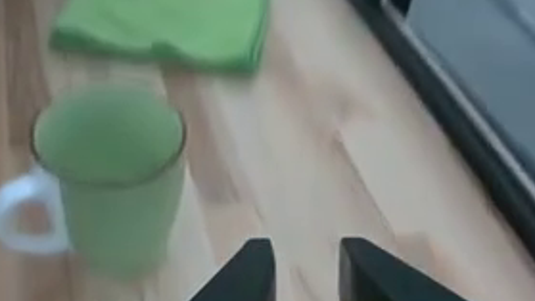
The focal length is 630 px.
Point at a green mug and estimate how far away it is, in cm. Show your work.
Position in the image: (110, 133)
Edges: (72, 250), (112, 84)
Size in pixels = sqrt((112 - 72)^2 + (250 - 84)^2) = 171 px
True size: about 10.3 cm
Distance from the camera = focal length * true size / size in pixels = 630 * 10.3 / 171 = 37.9 cm
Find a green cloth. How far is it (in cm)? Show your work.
Position in the image: (152, 14)
Edges: (69, 0), (264, 27)
Size in pixels = sqrt((264 - 69)^2 + (27 - 0)^2) = 197 px
True size: about 18.9 cm
Distance from the camera = focal length * true size / size in pixels = 630 * 18.9 / 197 = 60.4 cm
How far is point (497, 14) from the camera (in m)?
2.41
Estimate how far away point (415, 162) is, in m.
0.51
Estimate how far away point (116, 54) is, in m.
0.57
